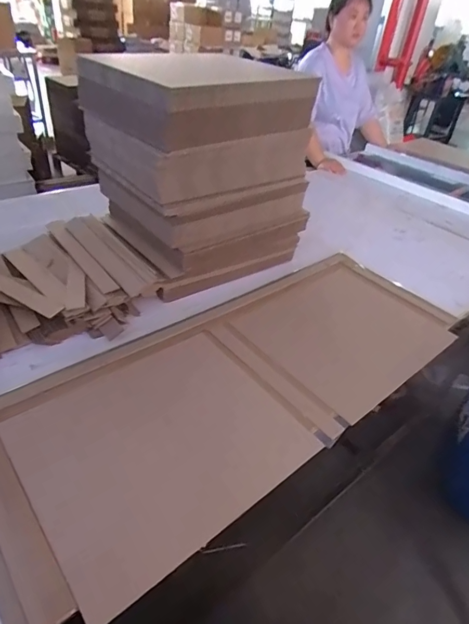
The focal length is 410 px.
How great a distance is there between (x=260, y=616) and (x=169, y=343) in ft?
2.65

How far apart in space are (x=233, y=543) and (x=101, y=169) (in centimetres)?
110.1

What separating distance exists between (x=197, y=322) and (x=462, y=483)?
0.99 metres

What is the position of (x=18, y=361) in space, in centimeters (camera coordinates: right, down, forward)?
(-41.7, 9.5, 78.4)

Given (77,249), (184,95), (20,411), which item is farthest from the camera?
(77,249)

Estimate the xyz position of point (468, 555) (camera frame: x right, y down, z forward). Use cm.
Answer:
(68.1, 71.1, 118.4)

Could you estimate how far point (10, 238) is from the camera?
4.278 ft

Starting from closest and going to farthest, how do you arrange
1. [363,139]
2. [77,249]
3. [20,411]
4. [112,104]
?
[20,411], [112,104], [77,249], [363,139]

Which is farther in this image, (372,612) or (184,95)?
(372,612)

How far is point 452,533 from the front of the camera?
4.033ft

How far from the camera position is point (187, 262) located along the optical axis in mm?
942

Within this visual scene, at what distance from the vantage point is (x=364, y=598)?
3.797ft

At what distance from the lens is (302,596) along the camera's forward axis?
1136mm

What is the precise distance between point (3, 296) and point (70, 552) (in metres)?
0.56

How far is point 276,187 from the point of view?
100.7 cm

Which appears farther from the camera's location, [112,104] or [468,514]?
[468,514]

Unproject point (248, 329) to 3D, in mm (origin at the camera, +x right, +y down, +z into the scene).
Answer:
(31, 41, 921)

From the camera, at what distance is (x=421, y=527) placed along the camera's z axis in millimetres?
1269

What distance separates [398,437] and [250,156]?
1.11 meters

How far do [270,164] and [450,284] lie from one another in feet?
2.43

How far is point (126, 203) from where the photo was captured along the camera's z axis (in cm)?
110.2

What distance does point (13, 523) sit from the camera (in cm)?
55.8

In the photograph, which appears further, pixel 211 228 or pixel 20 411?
pixel 211 228
